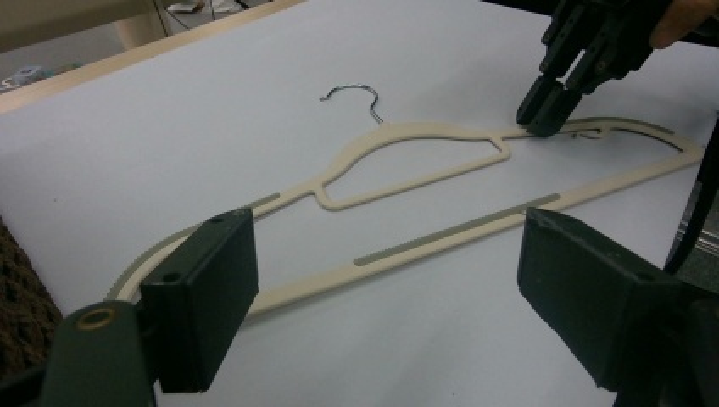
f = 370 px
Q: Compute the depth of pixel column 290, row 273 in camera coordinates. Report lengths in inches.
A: It's about 8.5 inches away.
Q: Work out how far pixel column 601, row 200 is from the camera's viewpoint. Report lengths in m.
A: Depth: 0.258 meters.
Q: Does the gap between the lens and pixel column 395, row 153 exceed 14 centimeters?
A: Yes.
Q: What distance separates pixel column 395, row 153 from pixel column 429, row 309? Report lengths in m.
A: Around 0.135 meters.
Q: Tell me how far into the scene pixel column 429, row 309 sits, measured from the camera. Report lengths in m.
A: The depth is 0.201 meters.
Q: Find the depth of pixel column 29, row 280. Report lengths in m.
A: 0.192 meters from the camera.
